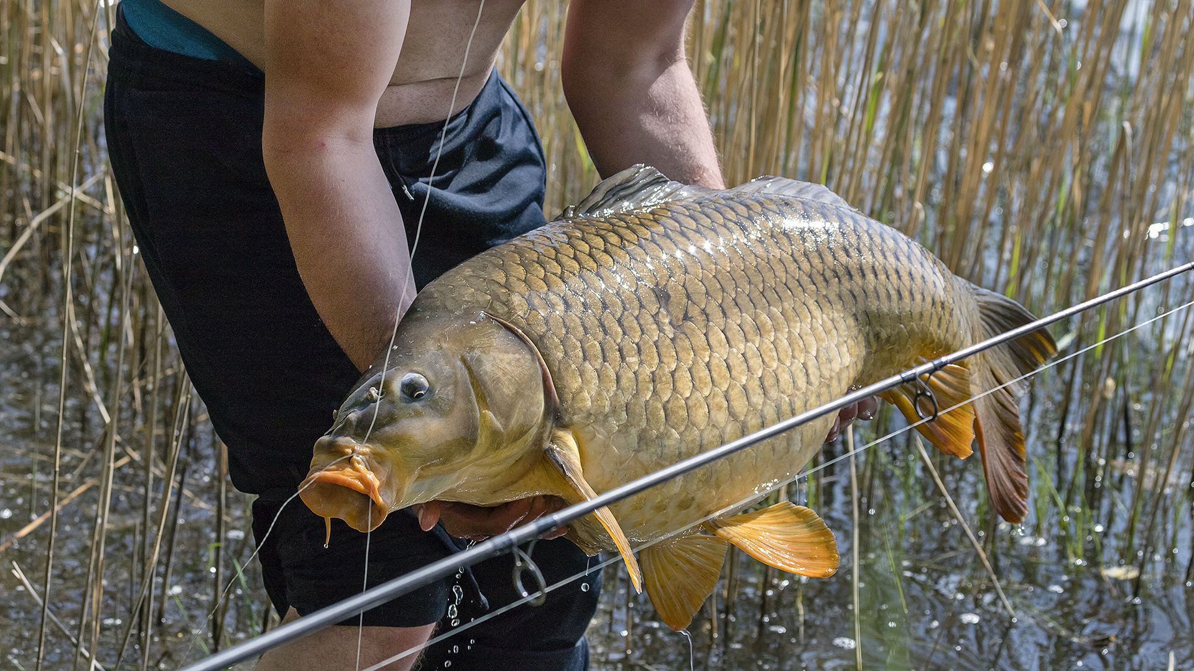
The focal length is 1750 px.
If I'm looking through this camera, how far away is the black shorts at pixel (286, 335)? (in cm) 185.0cm
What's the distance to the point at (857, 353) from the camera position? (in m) 1.821m
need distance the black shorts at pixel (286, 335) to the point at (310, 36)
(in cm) 42.4cm
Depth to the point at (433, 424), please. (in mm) 1502mm
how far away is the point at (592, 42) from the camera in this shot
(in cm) 214.1cm
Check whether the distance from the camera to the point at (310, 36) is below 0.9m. no
